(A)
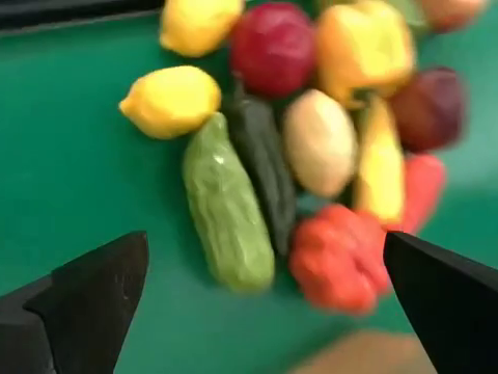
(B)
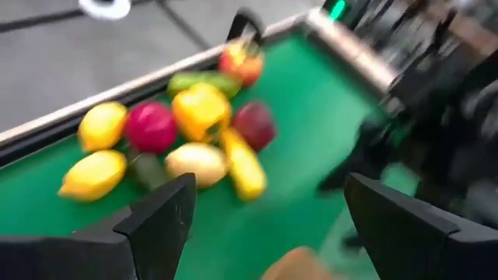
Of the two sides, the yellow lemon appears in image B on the left.
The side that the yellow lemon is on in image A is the left.
